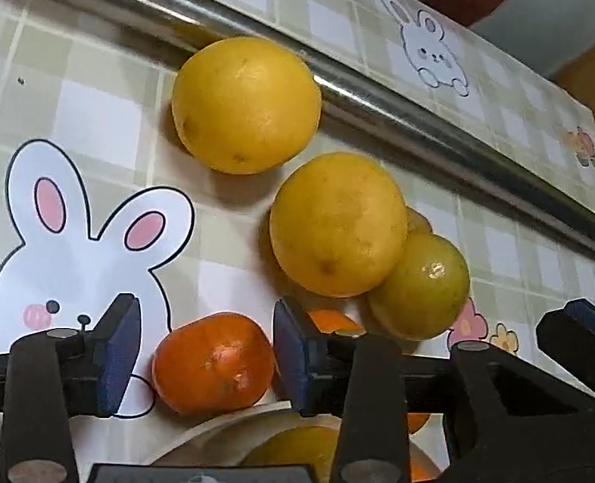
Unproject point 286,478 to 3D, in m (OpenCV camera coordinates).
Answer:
(0.000, 0.029, 0.066)

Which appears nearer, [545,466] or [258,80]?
[545,466]

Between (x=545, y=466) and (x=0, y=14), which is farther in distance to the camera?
(x=0, y=14)

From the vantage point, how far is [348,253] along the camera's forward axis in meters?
0.20

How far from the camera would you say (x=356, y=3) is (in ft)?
1.16

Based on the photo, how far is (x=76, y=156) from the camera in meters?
0.19

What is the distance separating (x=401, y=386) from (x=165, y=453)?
3.63 inches

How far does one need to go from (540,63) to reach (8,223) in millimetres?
1155

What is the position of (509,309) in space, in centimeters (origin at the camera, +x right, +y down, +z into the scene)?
(12.9, 4.3, 32.8)

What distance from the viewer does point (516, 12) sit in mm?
969

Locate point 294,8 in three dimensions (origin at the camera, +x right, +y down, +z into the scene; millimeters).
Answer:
(1, -133, 307)

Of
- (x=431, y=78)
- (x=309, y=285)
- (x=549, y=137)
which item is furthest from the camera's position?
(x=549, y=137)

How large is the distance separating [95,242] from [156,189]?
3.4cm

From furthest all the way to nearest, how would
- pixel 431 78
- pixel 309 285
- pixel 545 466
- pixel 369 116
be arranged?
pixel 431 78
pixel 369 116
pixel 309 285
pixel 545 466

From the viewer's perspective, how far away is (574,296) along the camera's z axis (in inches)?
15.37

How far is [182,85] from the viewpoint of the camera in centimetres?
20.1

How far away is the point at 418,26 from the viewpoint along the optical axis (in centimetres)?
39.8

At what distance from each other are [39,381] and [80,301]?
99mm

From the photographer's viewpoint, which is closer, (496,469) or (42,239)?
(496,469)

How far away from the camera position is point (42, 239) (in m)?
0.17

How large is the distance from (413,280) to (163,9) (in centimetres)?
15.0

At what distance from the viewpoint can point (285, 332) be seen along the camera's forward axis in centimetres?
13.3
